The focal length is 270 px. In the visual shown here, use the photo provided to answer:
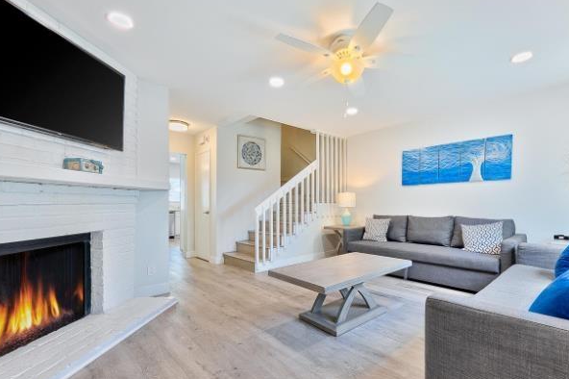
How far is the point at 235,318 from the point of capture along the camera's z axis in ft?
8.00

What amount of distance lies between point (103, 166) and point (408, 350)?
2893 mm

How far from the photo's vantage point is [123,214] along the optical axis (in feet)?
9.51

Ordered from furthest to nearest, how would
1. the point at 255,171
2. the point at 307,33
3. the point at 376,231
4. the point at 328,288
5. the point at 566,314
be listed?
the point at 255,171
the point at 376,231
the point at 307,33
the point at 328,288
the point at 566,314

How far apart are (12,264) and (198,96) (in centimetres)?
241

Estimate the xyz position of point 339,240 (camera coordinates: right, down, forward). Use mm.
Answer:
(1054, 948, 4848)

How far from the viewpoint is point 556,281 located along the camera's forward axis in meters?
1.05

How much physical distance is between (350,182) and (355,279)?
351 cm

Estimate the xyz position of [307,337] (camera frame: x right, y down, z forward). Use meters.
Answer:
(0.19, 1.16, 2.02)

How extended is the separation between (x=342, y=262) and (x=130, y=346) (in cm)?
184

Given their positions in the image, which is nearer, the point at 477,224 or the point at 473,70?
the point at 473,70

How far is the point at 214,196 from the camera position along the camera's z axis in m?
4.76

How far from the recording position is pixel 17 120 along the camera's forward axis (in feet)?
6.44

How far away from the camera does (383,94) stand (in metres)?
3.31

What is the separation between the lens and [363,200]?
199 inches

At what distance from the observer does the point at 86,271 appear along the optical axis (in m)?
2.55

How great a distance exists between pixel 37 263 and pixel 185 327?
1169mm

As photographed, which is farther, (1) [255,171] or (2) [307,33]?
(1) [255,171]

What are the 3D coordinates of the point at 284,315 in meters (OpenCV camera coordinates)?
(0.02, 1.18, 2.46)

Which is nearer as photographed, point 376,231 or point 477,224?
point 477,224

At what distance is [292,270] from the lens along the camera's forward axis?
2276mm

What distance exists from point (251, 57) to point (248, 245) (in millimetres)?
3015

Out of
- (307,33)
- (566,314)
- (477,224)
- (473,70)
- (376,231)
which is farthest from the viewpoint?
(376,231)
